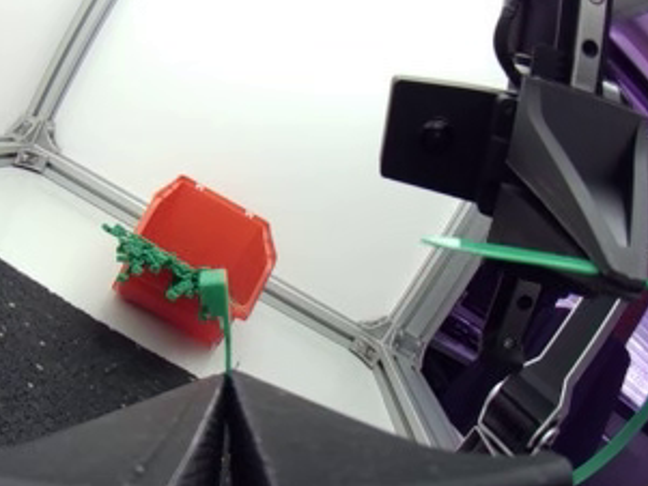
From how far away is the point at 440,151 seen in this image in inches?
7.71

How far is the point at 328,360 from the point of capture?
0.708 metres

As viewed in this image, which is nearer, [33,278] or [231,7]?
[33,278]

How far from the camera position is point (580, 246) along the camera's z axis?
4.19 inches

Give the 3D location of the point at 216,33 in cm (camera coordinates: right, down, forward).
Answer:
(-16.2, -34.1, 72.5)

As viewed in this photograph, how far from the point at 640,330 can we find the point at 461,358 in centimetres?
226.6

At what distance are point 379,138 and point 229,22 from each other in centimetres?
30.9

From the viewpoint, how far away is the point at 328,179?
793 millimetres

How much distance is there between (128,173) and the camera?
756mm

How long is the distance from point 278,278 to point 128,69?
0.432 metres

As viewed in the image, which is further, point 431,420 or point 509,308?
point 431,420

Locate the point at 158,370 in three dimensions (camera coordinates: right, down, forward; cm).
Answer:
(-14.0, 11.1, 39.1)

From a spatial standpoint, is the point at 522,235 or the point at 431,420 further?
the point at 431,420

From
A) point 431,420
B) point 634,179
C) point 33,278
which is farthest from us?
point 431,420

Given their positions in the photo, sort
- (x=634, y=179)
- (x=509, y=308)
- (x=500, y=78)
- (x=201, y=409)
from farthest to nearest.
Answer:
1. (x=500, y=78)
2. (x=509, y=308)
3. (x=634, y=179)
4. (x=201, y=409)

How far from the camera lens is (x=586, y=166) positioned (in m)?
0.142

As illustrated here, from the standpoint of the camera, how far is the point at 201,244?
665 millimetres

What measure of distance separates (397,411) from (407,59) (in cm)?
54.5

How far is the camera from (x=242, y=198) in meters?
0.785

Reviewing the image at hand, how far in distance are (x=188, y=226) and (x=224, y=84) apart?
250 millimetres

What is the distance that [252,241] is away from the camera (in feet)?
2.137

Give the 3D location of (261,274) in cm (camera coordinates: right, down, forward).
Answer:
(-6.5, 3.2, 50.4)

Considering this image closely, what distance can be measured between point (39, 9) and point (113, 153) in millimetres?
275
